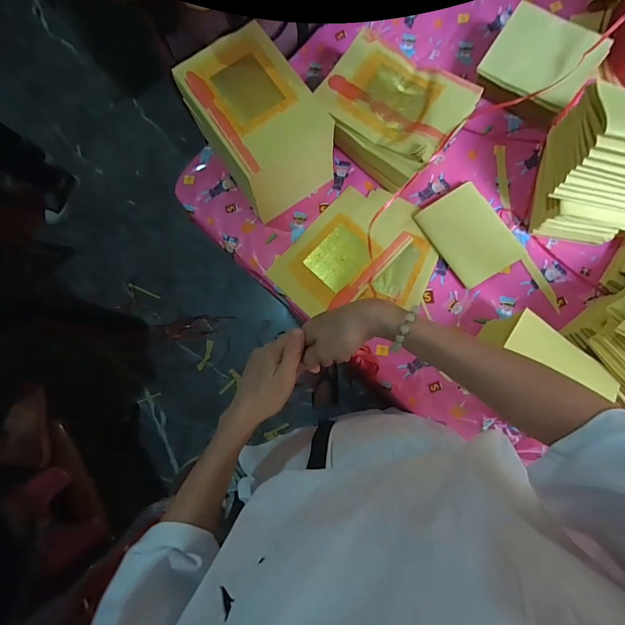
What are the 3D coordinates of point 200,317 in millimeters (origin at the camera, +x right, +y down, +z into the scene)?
(-439, 21, 1439)

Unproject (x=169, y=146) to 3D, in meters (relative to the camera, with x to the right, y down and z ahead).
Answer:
(-0.609, -0.709, 1.569)

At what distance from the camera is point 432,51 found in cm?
71.1

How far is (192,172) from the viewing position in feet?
2.371

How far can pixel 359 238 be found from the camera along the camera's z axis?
66.0 centimetres

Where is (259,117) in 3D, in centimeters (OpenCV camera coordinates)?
(-8.1, -29.5, 55.9)

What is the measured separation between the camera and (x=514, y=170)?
65.7 centimetres

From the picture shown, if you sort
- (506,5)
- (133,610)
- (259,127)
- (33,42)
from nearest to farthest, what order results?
1. (133,610)
2. (259,127)
3. (506,5)
4. (33,42)

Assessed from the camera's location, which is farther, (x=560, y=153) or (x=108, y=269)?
(x=108, y=269)

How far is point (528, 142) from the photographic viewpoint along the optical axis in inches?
26.11

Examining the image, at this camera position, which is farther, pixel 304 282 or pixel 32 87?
pixel 32 87

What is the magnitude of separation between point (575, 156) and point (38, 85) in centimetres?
195.7

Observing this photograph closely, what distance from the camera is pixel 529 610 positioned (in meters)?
0.171

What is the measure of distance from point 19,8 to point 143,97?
57.7 cm

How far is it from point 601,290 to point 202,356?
1243mm

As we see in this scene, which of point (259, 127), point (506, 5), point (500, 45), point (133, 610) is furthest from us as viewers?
point (506, 5)

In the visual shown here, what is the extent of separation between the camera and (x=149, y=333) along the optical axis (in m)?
1.430

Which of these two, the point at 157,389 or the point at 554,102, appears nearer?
the point at 554,102

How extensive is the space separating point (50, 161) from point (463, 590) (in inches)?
73.70

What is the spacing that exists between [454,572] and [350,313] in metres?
0.217

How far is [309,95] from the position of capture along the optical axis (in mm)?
579

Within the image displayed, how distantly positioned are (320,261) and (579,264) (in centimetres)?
44.3

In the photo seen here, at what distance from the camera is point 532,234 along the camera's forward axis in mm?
638
